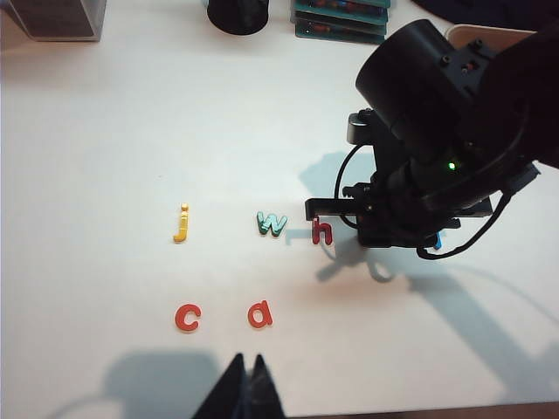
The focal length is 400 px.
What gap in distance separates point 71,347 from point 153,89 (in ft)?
0.987

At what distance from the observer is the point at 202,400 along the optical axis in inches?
13.48

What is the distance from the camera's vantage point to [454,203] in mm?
251

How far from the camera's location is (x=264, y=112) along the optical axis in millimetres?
491

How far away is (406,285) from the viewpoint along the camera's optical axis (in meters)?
0.415

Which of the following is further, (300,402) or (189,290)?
(189,290)

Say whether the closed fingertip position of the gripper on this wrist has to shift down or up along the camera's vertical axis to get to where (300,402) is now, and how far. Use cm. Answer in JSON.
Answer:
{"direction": "down", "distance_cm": 13.2}

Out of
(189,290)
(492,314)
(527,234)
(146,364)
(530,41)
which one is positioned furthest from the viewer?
(527,234)

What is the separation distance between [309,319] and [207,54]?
0.360 metres

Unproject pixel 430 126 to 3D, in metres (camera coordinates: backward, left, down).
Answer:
(-0.235, -0.085, -0.050)

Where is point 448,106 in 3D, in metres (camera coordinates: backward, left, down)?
(-0.226, -0.091, -0.059)

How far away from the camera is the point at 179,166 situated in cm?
44.1

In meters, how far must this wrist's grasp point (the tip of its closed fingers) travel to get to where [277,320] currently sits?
0.293

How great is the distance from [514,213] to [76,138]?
20.09 inches

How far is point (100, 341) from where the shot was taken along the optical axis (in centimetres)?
35.3

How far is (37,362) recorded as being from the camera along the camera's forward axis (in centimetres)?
33.9

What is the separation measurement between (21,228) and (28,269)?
0.146 feet

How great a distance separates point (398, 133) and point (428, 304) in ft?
0.738

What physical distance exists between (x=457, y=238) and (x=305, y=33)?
13.58 inches

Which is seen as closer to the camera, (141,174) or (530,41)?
(530,41)

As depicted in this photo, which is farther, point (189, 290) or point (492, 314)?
point (492, 314)

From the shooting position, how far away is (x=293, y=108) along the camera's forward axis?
500mm

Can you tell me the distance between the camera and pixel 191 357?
35.6 cm

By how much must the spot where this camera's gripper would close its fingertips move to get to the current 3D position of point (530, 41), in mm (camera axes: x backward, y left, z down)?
(-77, -115, -111)

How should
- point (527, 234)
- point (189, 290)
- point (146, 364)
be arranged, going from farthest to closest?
point (527, 234) → point (189, 290) → point (146, 364)

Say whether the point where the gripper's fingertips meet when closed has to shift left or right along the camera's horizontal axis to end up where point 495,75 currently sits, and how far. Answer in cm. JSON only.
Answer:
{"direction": "right", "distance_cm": 10.6}

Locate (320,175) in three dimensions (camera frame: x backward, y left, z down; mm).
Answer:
(-461, -39, -42)
